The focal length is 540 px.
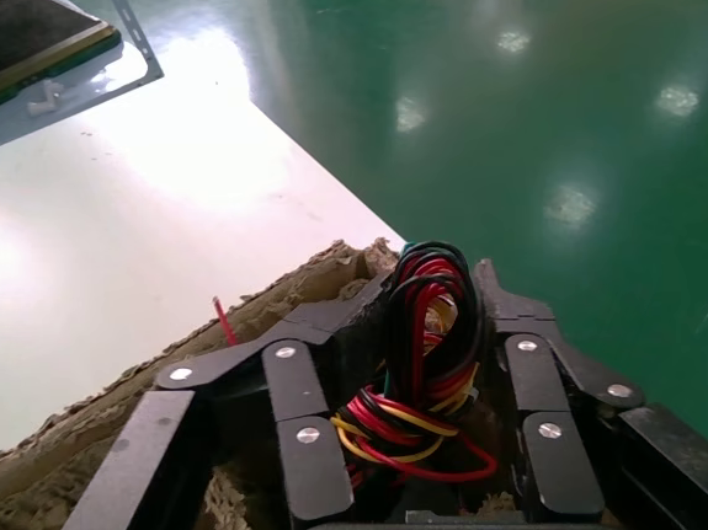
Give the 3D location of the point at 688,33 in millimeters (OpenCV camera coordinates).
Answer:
(1231, -853, 1873)

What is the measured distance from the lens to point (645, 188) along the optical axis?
1.441 meters

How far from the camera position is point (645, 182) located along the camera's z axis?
4.783 feet

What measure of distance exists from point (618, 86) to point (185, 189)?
1609 mm

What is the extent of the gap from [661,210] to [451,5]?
4.545 feet

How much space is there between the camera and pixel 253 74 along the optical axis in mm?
2138

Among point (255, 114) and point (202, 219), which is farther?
point (255, 114)

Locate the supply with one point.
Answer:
(421, 380)

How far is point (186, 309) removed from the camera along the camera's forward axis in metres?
0.572

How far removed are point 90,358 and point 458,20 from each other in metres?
2.102

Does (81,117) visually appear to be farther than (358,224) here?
Yes

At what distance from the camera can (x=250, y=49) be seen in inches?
89.45

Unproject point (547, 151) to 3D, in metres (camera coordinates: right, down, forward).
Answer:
(0.594, -0.348, 1.607)

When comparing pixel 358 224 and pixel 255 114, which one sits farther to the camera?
pixel 255 114

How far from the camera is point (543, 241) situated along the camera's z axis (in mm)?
1387

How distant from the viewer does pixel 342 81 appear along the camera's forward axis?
202.2 cm

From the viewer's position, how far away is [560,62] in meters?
1.895

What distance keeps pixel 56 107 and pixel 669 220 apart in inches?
61.48
